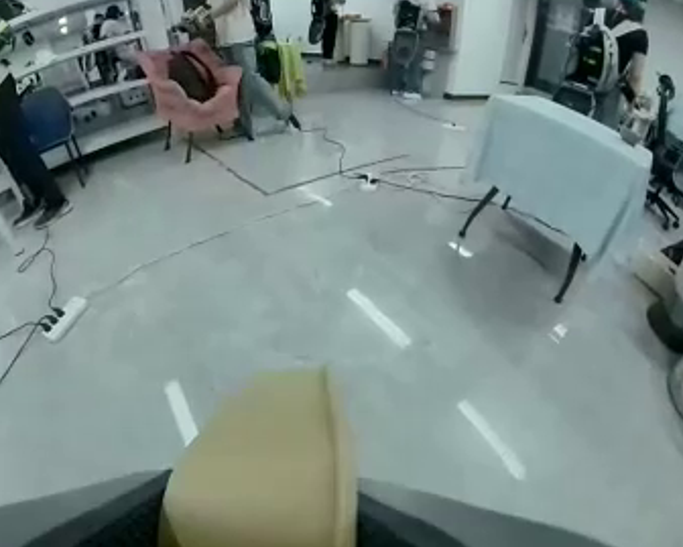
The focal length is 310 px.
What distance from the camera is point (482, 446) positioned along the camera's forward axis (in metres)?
0.818

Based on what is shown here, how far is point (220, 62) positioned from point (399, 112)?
2021 millimetres

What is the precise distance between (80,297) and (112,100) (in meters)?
3.130

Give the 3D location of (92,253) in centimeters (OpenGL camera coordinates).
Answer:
(-125.3, 15.3, -124.4)

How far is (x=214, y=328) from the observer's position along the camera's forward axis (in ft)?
3.256

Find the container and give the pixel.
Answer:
(257, 533)

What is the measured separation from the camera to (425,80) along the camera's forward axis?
170.27 inches

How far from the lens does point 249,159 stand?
2.169 metres

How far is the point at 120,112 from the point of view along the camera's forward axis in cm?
282.2

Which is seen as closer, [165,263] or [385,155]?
[165,263]

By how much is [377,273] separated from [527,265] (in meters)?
0.818

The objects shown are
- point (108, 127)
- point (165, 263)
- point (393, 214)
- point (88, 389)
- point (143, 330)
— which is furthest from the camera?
point (108, 127)

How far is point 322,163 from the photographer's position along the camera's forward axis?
2.147m

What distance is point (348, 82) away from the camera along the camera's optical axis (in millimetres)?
4333

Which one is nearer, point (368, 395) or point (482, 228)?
point (368, 395)

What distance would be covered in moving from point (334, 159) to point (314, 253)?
112.0 centimetres

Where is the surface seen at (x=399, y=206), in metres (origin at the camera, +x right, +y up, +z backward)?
(0.325, 0.371, -1.773)

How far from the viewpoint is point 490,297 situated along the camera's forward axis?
1.303 metres
